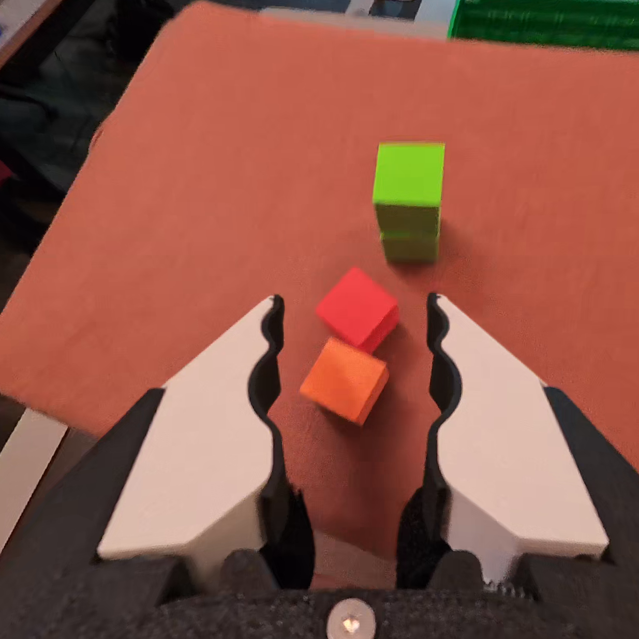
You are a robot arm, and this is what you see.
Is the separation between the rust cloth @ (x=563, y=172) and the camera under 4 inches? (yes/no) Answer: No.
What's the camera depth reading for the red cube @ (x=358, y=309) (inches)? Answer: 6.7
Which is nearer to the camera, would you say: point (x=273, y=111) or point (x=158, y=18)? Answer: point (x=273, y=111)
Range to point (x=523, y=13) (inches)? Answer: 22.9
Estimate depth: point (x=556, y=283). Answer in inches. Answer: 6.9
